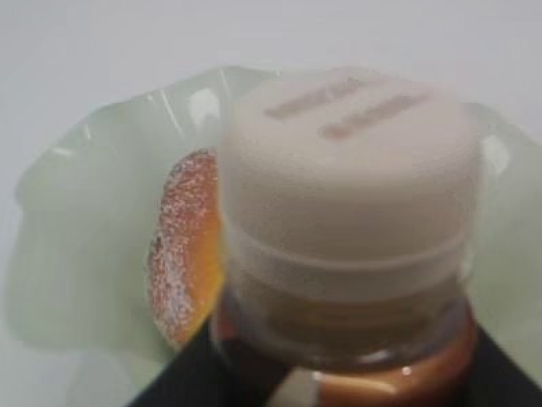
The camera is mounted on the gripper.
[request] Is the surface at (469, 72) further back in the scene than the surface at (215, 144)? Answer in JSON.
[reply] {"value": true}
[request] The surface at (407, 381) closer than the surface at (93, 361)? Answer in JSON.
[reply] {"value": true}
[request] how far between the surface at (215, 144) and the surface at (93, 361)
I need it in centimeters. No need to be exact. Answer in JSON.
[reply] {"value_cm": 12}
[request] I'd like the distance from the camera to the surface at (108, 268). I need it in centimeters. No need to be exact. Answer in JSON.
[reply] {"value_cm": 26}
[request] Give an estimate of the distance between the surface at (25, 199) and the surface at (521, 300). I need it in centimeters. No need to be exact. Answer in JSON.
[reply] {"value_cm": 19}
